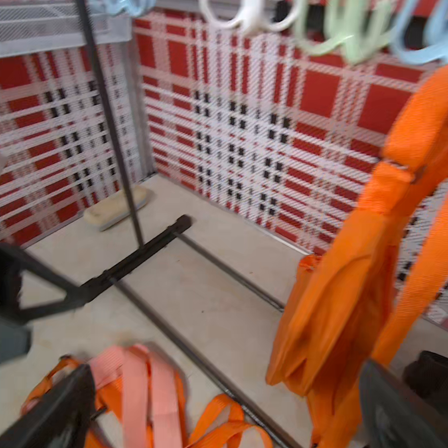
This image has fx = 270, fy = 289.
lateral delta fingertips to the orange bag @ (x=344, y=291)
Options: 108 millimeters to the left | 108 millimeters to the right
108 millimeters to the right

Looking down the gripper's axis, how far ahead of the tips is the orange bag @ (x=344, y=291)?
Options: 75 millimeters | 127 millimeters
127 millimeters

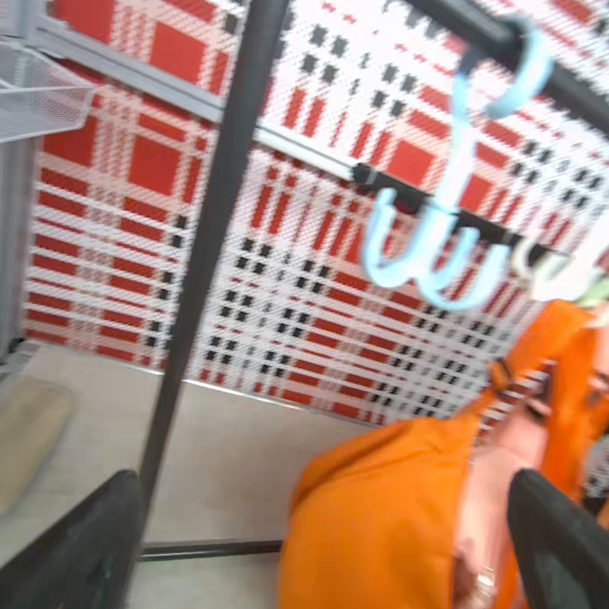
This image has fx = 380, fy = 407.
lateral delta fingertips to the blue hook @ (x=458, y=176)
Options: 66 millimeters to the left | 66 millimeters to the right
66 millimeters to the right

Looking down the gripper's axis, how far ahead of the tips is the blue hook @ (x=458, y=176)?
Options: 181 millimeters | 83 millimeters | 122 millimeters
122 millimeters

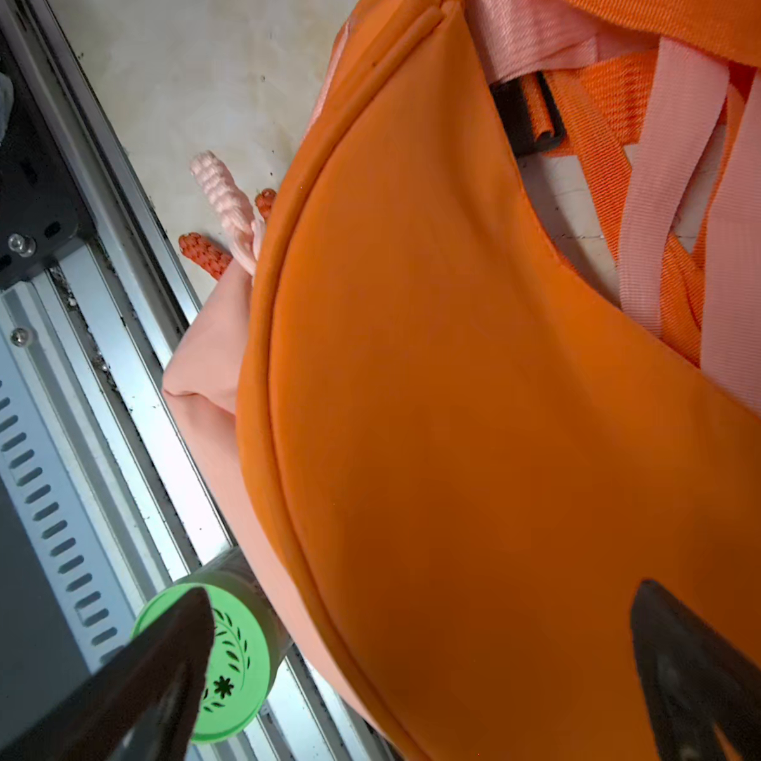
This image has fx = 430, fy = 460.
lateral delta fingertips to the rail @ (x=143, y=408)
Options: 159 millimeters to the left | 159 millimeters to the right
159 millimeters to the left

Looking down the gripper's axis, how far ahead of the tips is the rail @ (x=143, y=408)?
Options: 151 millimeters | 257 millimeters | 437 millimeters | 745 millimeters
151 millimeters

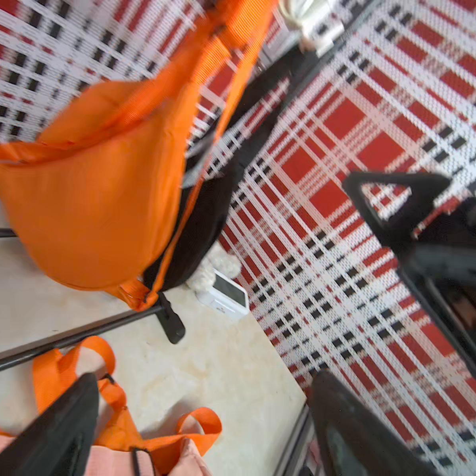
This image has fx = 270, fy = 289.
lateral delta fingertips to the orange bag @ (x=100, y=197)
Options: 116 millimeters to the right | 116 millimeters to the left
116 millimeters to the left

Looking down the gripper's axis, how far ahead of the tips is the orange bag @ (x=100, y=197)?
Options: 221 millimeters | 77 millimeters | 155 millimeters | 109 millimeters
221 millimeters

